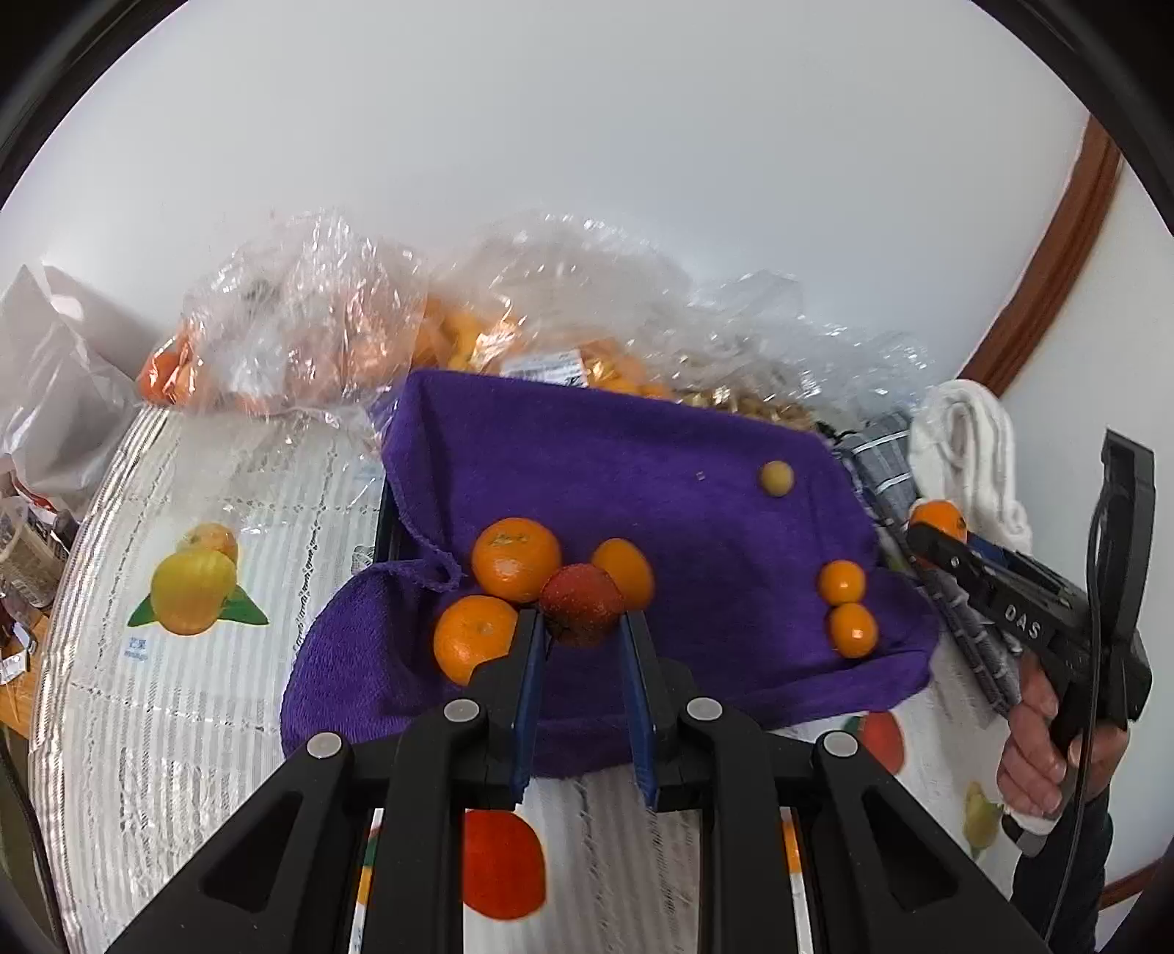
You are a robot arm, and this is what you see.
In a nearest-first ordering of the small dark red fruit @ [582, 602] and the tan longan by distance from the camera, would placing the tan longan second be correct or wrong?
correct
If the camera focused exactly on the small dark red fruit @ [582, 602], would the tan longan be blurred because it lies behind the focus or in front of the focus?
behind the focus
Could the gripper sweep through the whole left half of the photo and hit the tan longan?
no
To crop this photo so the small dark red fruit @ [582, 602] stays in but the tan longan is cut off, which side should I trim from, right or left?
right
